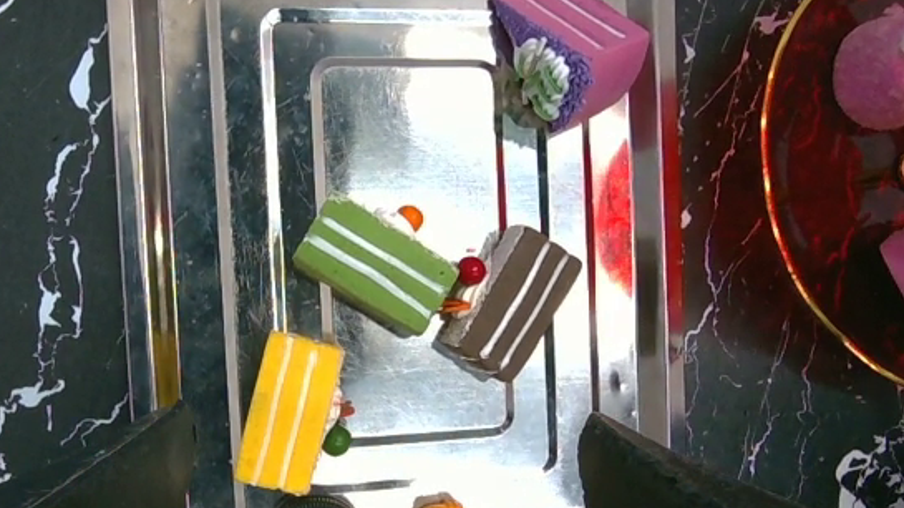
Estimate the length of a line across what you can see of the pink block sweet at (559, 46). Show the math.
Real span ≈ 5.0 cm
Edge pixels: (513, 68), (625, 17)
Span in the image = √((625 - 513)² + (68 - 17)²) = 123 px
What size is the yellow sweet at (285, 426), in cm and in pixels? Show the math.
Real span ≈ 6.3 cm
Edge pixels: (270, 487), (307, 339)
Span in the image = √((307 - 270)² + (487 - 339)²) = 153 px
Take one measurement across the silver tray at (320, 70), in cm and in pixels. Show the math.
Real span ≈ 25.6 cm
Edge pixels: (124, 295), (678, 272)
Span in the image = √((678 - 124)² + (295 - 272)²) = 554 px
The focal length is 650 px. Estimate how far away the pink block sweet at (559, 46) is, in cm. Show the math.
Distance from the camera = focal length · real span / span in the image = 650 · 5.0 / 123 = 26.4 cm
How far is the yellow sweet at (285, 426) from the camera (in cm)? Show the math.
Distance from the camera = focal length · real span / span in the image = 650 · 6.3 / 153 = 26.8 cm
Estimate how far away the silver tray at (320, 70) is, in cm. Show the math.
Distance from the camera = focal length · real span / span in the image = 650 · 25.6 / 554 = 30.0 cm
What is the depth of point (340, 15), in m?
0.294
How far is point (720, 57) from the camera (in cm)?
32.3
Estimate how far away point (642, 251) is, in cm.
31.6
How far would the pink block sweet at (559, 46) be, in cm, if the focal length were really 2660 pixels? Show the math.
Distance from the camera = focal length · real span / span in the image = 2660 · 5.0 / 123 = 108.1 cm
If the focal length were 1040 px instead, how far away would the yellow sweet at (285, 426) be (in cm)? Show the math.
Distance from the camera = focal length · real span / span in the image = 1040 · 6.3 / 153 = 42.8 cm
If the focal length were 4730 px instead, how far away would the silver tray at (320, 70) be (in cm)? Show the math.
Distance from the camera = focal length · real span / span in the image = 4730 · 25.6 / 554 = 218.6 cm
